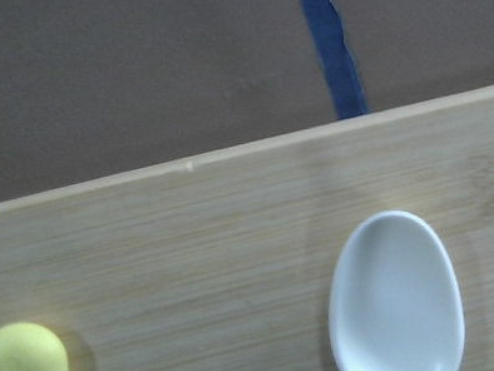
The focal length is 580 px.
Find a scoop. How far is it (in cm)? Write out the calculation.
Pixel: (395, 296)
Edge pixels: (329, 314), (462, 314)
Size in pixels = 462 − 329 = 133 px
Real size ≈ 3.4 cm
Depth = focal length × real size / size in pixels = 580 × 3.4 / 133 = 14.8 cm
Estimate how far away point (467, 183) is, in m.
0.154
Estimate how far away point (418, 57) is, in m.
0.167
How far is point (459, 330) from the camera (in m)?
0.150
